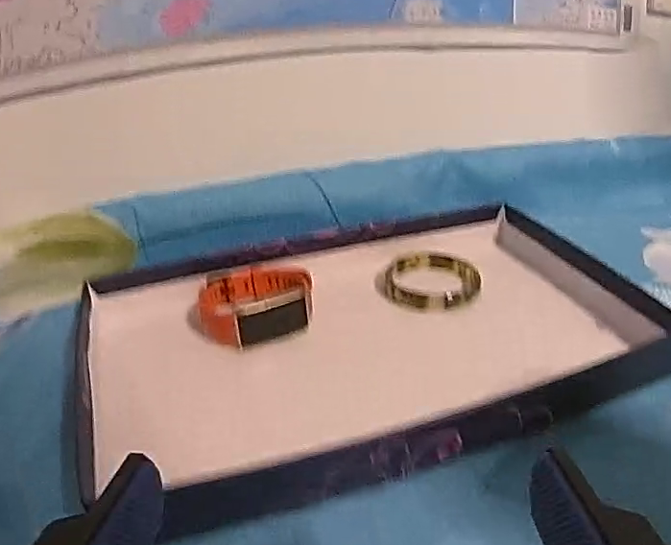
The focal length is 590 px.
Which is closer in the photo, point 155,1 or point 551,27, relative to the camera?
point 155,1

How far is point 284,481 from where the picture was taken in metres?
0.209

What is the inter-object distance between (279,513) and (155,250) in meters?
0.259

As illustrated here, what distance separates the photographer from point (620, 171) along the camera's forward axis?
1.789 feet

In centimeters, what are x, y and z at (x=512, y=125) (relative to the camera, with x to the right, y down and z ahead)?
(16.1, -13.6, 51.3)

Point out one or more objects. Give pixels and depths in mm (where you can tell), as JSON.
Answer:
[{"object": "tortoiseshell bangle", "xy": [432, 281]}, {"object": "orange watch", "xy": [254, 307], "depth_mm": 314}, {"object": "dark blue tray", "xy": [588, 308], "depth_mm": 345}]

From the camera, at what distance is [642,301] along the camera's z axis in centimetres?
30.4

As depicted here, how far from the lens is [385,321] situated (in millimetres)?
340

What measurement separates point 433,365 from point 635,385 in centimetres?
10.7

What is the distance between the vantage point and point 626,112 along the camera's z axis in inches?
21.77

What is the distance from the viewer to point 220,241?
0.434 meters

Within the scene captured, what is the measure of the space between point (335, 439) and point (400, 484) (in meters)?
0.038

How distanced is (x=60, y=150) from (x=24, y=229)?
65mm

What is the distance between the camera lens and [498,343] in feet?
1.041

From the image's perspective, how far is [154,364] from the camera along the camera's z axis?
30.8 cm

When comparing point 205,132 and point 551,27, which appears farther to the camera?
point 551,27

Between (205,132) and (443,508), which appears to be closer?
(443,508)

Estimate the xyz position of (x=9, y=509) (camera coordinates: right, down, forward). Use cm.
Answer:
(-14.2, 10.1, 21.2)
